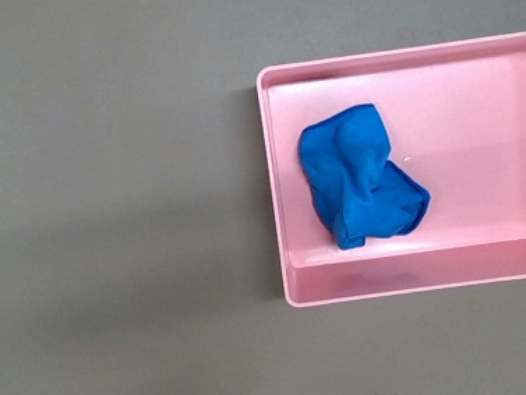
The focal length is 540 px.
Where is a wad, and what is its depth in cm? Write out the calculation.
Location: (359, 175)
Edge pixels: (322, 121), (393, 235)
Apparent size = sqrt((393 - 322)**2 + (235 - 121)**2) = 134 px
Actual size ~ 14.8 cm
Distance = focal length * actual size / apparent size = 540 * 14.8 / 134 = 59.6 cm
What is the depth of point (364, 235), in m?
0.577
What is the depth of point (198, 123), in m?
0.611
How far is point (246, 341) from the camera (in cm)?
65.9
